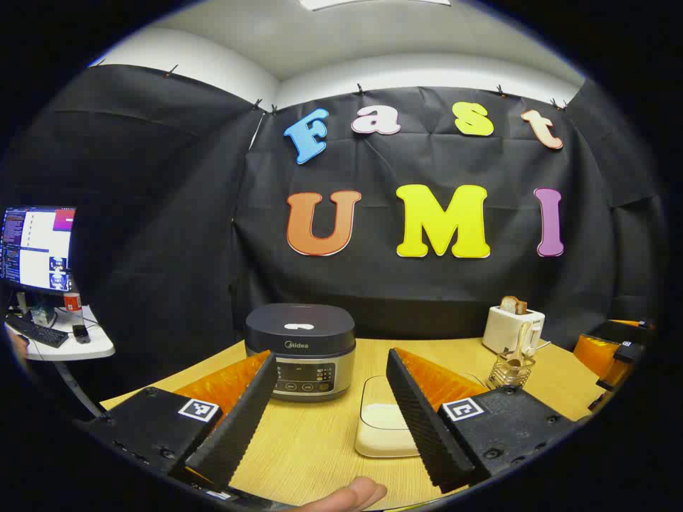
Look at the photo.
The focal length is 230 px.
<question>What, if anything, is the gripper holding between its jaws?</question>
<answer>The gripper is not holding anything between its jaws.</answer>
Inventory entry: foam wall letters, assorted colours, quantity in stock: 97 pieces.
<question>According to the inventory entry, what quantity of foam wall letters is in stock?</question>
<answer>97 pieces</answer>
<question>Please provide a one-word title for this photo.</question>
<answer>Tabletop</answer>
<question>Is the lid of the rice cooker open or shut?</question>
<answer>The lid of the rice cooker is shut.</answer>
<question>Work out how far the chopstick holder at (511, 370) is from the camera's viewpoint.</question>
<answer>248 millimeters</answer>
<question>Compare pixel (449, 166) with the shut rice cooker at (300, 348): which one is closer to the camera?</question>
<answer>the shut rice cooker at (300, 348)</answer>
